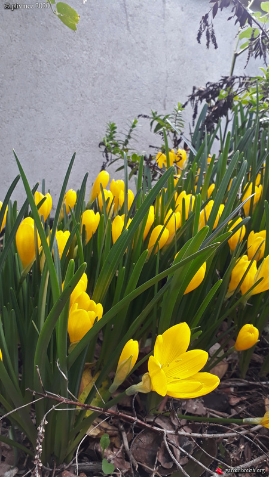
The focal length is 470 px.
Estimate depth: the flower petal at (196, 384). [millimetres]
Maybe 319mm.

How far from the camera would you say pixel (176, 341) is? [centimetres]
Approximately 34.5cm.

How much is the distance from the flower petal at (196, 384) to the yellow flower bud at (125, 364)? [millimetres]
Estimated: 55mm.

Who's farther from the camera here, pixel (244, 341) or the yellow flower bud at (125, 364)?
Pixel (244, 341) is further.

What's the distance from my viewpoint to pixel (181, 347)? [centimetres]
34.6cm or so.

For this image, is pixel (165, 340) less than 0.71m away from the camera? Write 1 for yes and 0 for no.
1

